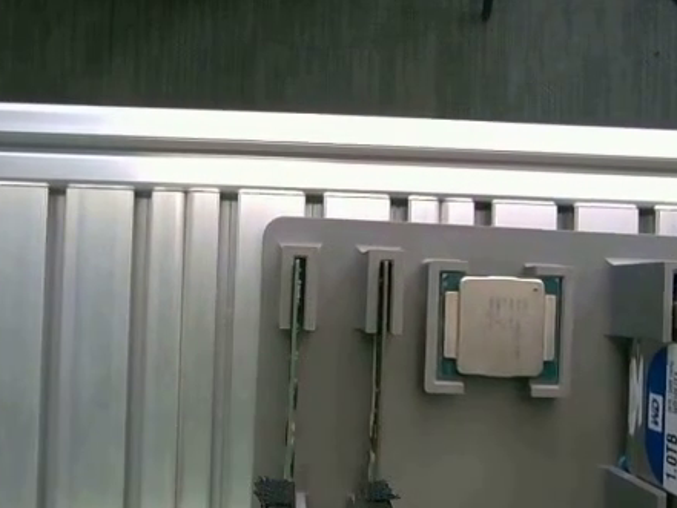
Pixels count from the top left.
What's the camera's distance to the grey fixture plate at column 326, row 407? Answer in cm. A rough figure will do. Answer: about 27 centimetres
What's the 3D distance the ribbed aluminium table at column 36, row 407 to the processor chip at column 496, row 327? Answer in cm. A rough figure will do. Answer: about 21 centimetres
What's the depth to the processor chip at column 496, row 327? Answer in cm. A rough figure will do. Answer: about 27 centimetres
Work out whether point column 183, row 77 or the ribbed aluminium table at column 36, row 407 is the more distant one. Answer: point column 183, row 77
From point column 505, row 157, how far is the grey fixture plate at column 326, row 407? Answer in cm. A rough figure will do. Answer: about 15 centimetres
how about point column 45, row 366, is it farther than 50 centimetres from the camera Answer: no
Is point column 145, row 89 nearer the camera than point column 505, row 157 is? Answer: no
